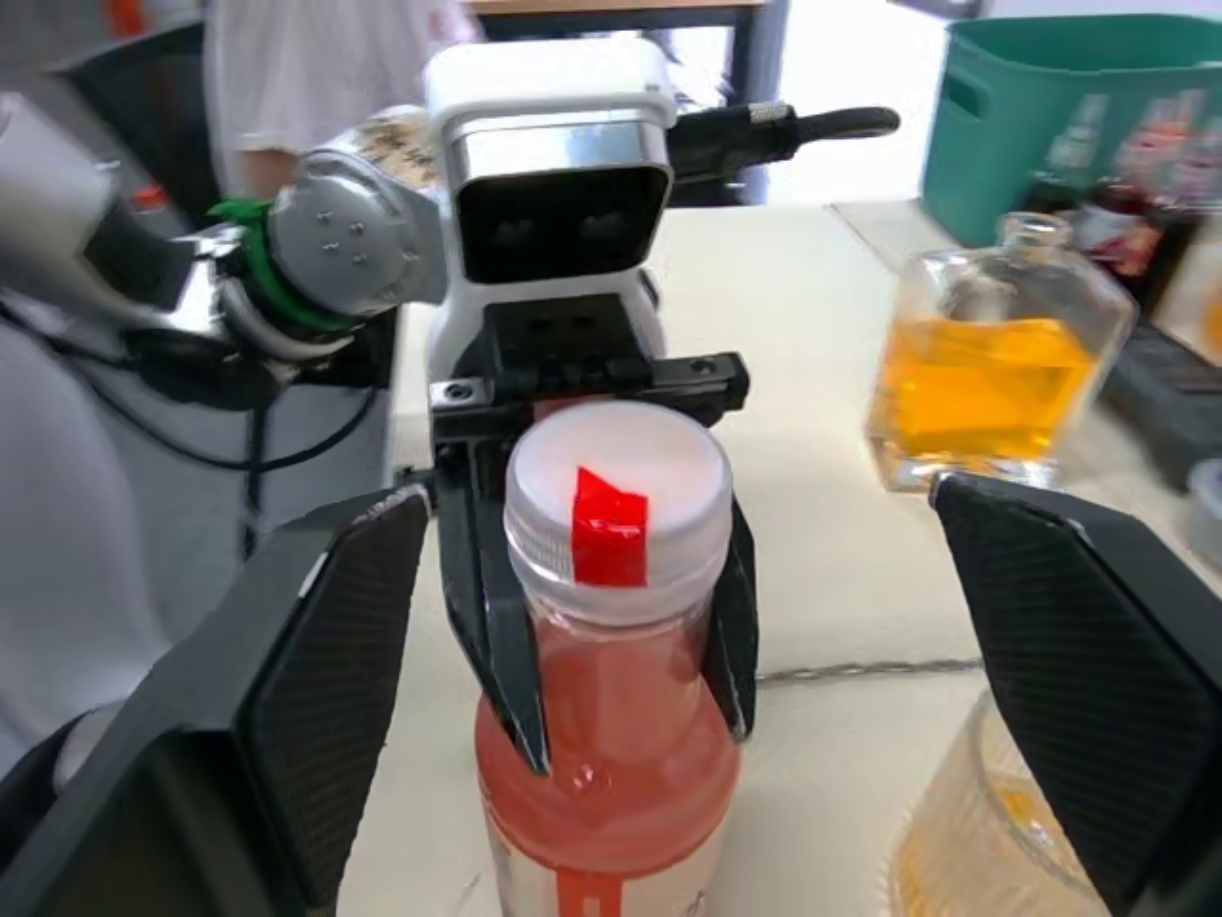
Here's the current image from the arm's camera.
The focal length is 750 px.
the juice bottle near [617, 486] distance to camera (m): 0.11
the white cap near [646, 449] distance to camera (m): 0.11
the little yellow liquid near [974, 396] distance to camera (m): 0.37
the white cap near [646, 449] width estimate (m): 0.03
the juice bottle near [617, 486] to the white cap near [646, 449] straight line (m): 0.01
